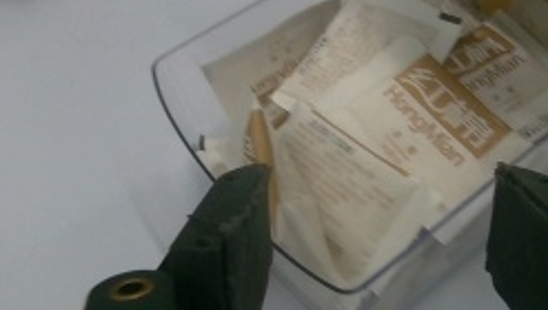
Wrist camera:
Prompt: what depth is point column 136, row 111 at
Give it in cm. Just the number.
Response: 25.9

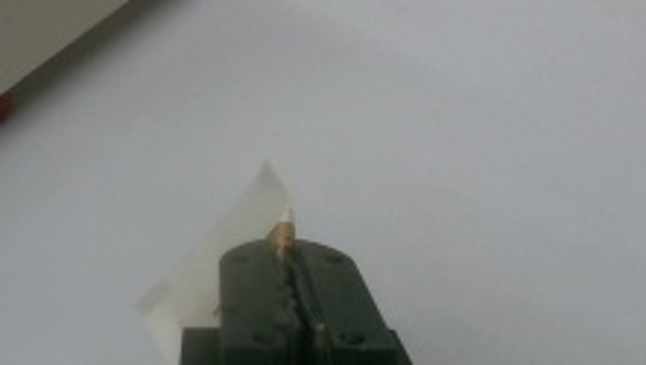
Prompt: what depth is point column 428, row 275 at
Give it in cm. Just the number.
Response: 18.4

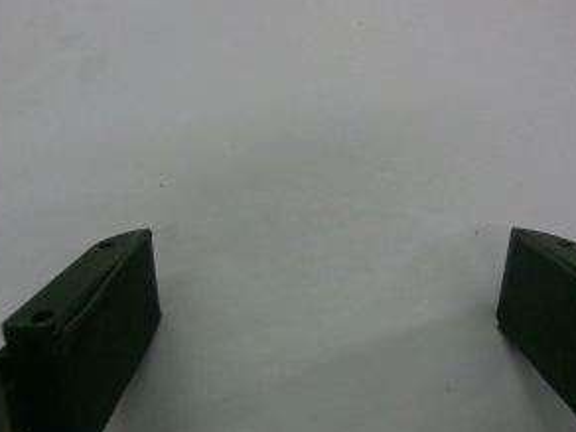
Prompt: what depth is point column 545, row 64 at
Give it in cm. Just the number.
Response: 16.9

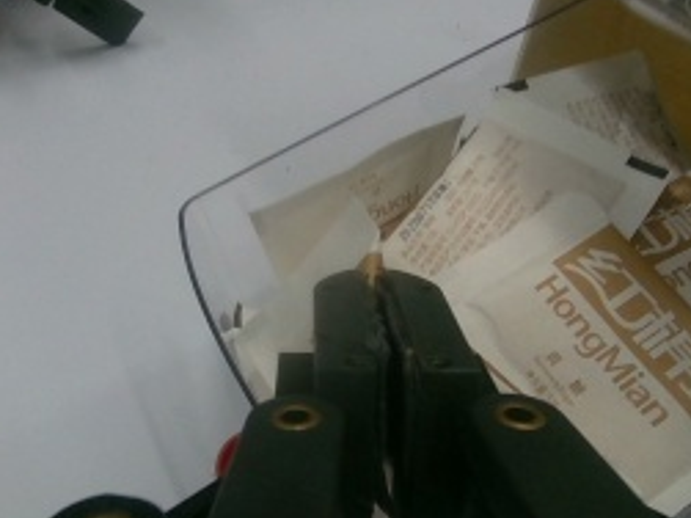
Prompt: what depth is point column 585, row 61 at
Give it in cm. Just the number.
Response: 19.1

